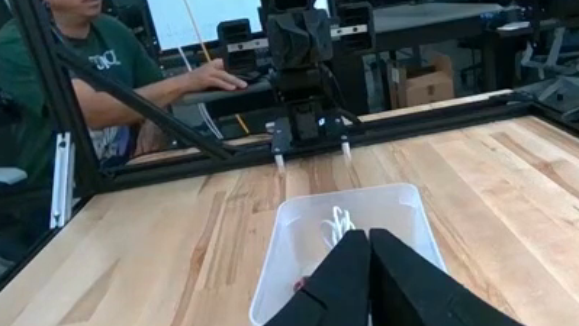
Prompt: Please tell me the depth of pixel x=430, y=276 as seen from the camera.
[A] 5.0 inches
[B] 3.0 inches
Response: [B]

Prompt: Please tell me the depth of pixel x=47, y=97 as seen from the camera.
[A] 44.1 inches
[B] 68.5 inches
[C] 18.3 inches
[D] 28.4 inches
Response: [D]

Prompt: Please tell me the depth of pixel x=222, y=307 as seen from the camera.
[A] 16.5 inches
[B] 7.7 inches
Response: [A]

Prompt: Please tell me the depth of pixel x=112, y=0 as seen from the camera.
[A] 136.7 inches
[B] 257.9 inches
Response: [A]

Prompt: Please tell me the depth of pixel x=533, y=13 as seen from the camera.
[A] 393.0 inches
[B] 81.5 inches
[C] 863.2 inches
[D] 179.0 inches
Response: [B]

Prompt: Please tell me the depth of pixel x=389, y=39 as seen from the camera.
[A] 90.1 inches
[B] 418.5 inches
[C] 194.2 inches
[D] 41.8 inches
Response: [D]

